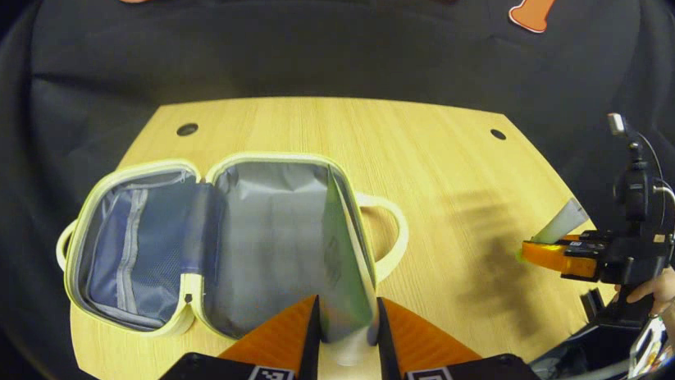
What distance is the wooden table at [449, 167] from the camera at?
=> 55.3cm
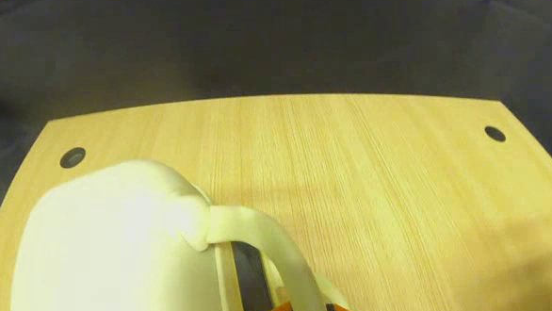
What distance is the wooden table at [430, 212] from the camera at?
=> 40.2cm
